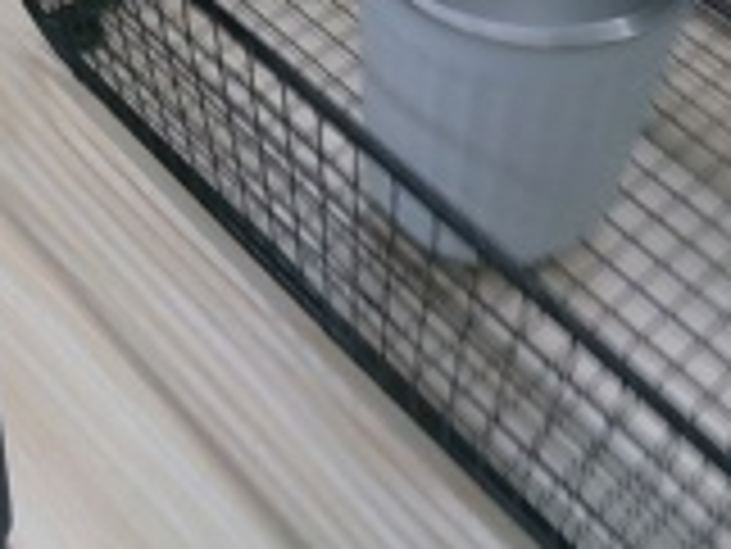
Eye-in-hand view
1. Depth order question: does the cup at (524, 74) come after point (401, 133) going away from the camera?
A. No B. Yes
A
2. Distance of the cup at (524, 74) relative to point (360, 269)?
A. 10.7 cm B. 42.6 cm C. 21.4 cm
A
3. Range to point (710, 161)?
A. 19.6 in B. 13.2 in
B
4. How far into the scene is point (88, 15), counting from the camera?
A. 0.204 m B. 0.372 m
B
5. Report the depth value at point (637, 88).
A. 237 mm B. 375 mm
A
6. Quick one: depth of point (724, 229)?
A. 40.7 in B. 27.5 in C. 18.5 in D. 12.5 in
D
